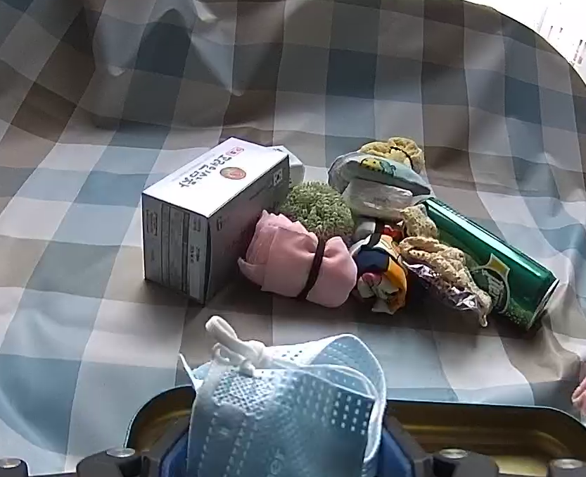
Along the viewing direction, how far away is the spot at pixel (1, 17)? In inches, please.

20.4 inches.

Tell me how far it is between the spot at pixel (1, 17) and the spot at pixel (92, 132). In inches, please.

7.5 inches.

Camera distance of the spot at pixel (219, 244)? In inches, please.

14.2 inches.

